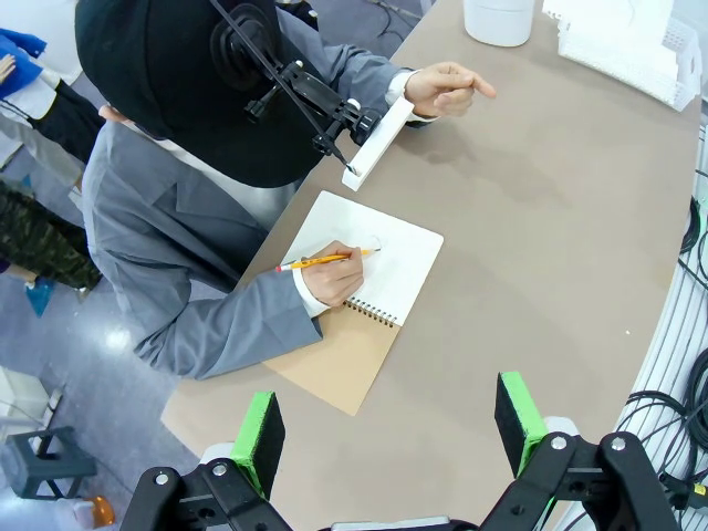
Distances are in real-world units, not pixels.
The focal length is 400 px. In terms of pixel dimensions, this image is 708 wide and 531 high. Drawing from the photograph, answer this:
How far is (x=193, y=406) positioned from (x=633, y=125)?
34.57 inches

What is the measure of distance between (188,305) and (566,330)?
0.543m

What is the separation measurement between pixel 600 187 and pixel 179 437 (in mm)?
781

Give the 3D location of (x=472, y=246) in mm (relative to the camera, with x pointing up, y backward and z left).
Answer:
(36, -551, -169)

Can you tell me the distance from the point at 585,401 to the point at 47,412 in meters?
2.443

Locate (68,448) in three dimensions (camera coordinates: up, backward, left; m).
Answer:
(-0.929, -1.563, 1.496)

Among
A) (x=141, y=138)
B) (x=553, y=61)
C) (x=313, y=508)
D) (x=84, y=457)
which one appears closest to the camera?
(x=141, y=138)

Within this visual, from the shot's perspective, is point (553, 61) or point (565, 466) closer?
point (565, 466)

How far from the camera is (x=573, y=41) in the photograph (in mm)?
600

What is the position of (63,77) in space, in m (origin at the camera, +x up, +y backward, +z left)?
(1.684, -2.529, 2.530)

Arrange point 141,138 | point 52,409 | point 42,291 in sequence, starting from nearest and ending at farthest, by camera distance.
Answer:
point 141,138 → point 52,409 → point 42,291

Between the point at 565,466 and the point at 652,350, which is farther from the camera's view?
the point at 652,350

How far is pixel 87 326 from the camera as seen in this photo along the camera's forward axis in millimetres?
1779

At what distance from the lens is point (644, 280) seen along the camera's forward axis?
1.559 ft

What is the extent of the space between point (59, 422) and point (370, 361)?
213.7 cm

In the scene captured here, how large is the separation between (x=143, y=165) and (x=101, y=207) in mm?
82

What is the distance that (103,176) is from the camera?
453mm

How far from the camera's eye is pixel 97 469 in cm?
154.6

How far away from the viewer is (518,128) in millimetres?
582

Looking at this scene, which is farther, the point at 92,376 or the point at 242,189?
the point at 92,376

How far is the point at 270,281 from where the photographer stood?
20.95 inches

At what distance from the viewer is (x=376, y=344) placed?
1.789 ft

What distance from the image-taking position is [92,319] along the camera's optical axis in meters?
1.783
